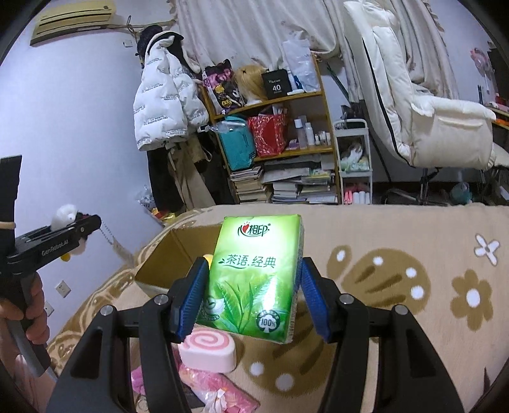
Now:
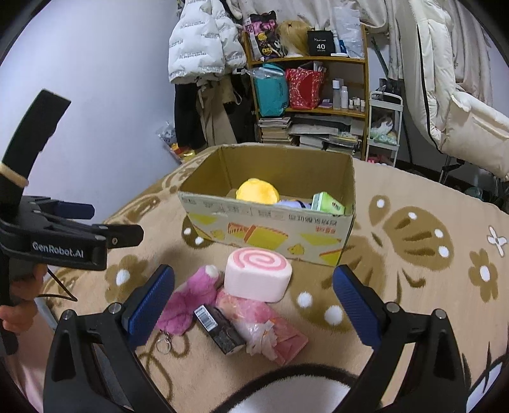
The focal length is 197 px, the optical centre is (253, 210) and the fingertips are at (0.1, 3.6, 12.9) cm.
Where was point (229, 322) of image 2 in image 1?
[189, 388]
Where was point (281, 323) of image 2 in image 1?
[231, 391]
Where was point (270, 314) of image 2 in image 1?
[222, 384]
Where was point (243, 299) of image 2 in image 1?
[199, 371]
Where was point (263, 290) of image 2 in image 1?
[211, 364]
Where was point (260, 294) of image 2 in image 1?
[211, 367]
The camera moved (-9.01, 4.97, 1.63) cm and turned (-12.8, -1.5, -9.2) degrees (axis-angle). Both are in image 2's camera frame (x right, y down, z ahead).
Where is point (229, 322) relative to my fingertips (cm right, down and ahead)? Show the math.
Match in image 1: (189, 388)
Lens distortion: too large to triangulate
Estimated depth ≈ 21.0 cm
Right of the camera ≈ -3.0 cm
Down from the camera ≈ 13.6 cm
From the fingertips = (right, down, depth) - fingertips = (-3.0, 13.6, 21.0) - (0.1, 3.6, 12.9) = (-3.1, 10.0, 8.1) cm
Is that point where the fingertips would close? no
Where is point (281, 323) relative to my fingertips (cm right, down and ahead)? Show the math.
Match in image 1: (231, 391)
Lens distortion: too large to triangulate
Estimated depth ≈ 20.4 cm
Right of the camera ≈ 3.3 cm
Down from the camera ≈ 13.4 cm
From the fingertips = (right, down, depth) - fingertips = (3.3, 13.4, 20.4) - (0.1, 3.6, 12.9) = (3.2, 9.8, 7.5) cm
Is that point where the fingertips would close? no
